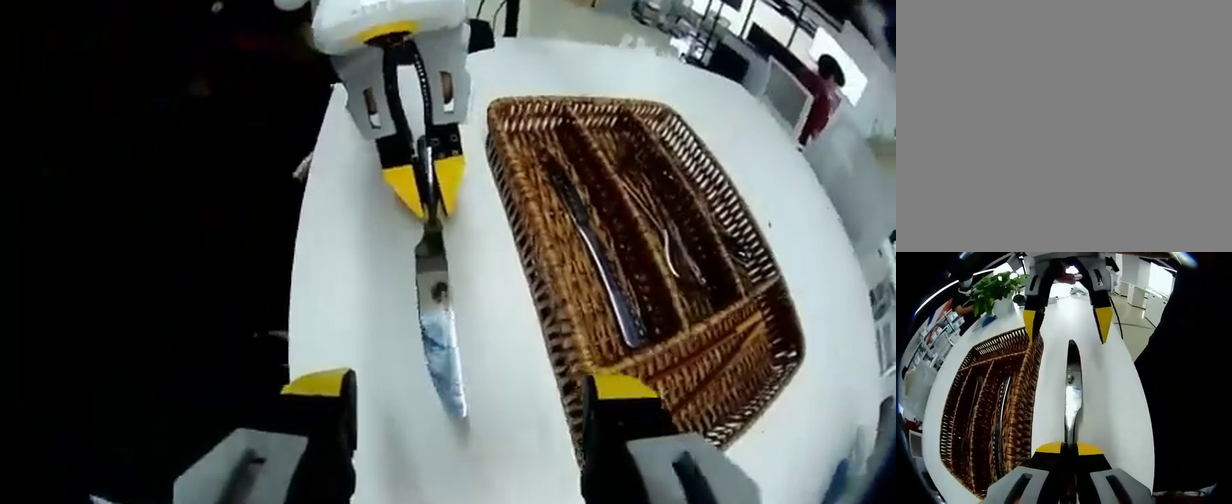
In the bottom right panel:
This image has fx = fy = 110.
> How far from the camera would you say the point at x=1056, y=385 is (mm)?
193
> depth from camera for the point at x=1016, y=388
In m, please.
0.135
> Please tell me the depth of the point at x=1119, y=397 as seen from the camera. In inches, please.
6.8
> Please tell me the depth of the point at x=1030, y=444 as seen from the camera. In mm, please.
144
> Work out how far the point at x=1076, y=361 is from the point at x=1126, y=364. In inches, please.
4.9
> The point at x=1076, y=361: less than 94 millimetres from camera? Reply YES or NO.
NO
